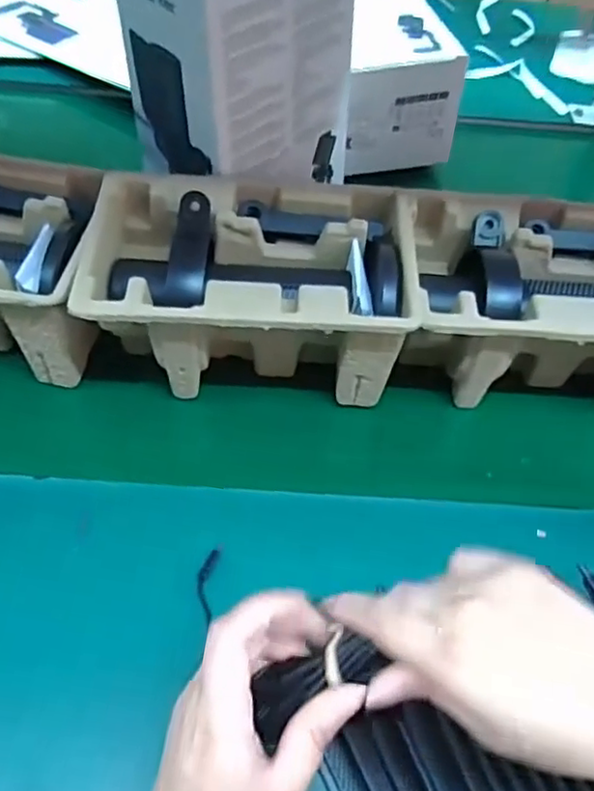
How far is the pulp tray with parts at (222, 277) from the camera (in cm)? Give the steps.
Edge pixels: (71, 290), (420, 308)
Actual size ≈ 26.7 cm
Size in pixels = sqrt((420 - 71)^2 + (308 - 290)^2) = 349 px
Focal length ≈ 650 px
Distance = focal length * actual size / size in pixels = 650 * 26.7 / 349 = 49.7 cm
